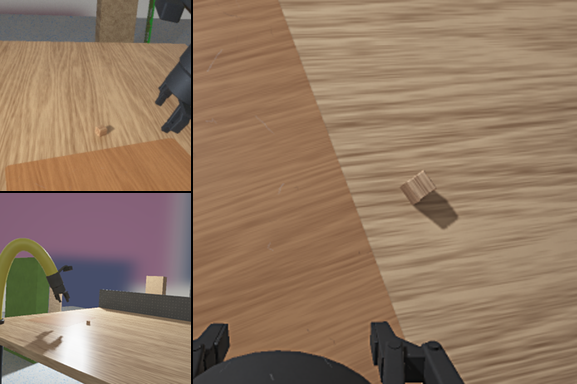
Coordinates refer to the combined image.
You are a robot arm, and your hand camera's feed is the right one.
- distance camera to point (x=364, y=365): 10.4 inches
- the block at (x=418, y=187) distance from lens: 11.5 inches
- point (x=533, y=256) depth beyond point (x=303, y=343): 2.7 inches
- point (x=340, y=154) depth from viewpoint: 11.8 inches
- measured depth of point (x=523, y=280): 12.5 inches
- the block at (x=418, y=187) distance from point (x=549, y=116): 6.2 inches
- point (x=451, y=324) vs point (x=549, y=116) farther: point (x=549, y=116)
